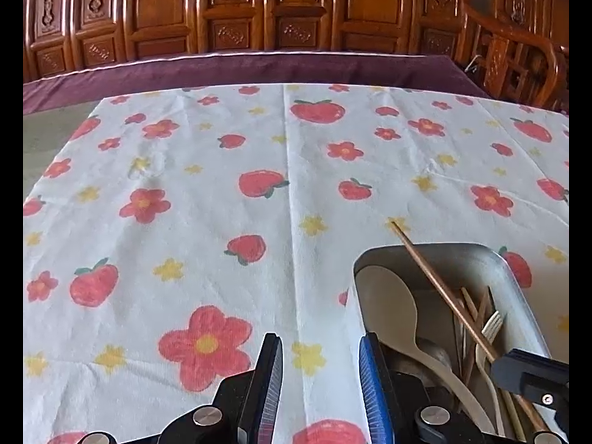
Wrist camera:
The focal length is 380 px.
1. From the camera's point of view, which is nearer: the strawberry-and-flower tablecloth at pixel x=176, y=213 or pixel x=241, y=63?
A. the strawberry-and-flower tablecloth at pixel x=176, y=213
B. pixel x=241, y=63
A.
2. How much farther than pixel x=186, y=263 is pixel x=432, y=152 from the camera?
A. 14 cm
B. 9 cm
A.
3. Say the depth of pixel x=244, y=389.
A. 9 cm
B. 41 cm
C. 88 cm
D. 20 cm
A.
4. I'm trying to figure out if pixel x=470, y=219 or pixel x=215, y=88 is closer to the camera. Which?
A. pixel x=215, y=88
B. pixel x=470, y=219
B.
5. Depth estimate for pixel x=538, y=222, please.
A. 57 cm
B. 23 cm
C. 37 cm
C.
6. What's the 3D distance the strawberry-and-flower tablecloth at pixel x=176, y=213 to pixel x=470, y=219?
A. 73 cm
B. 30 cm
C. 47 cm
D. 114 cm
B.
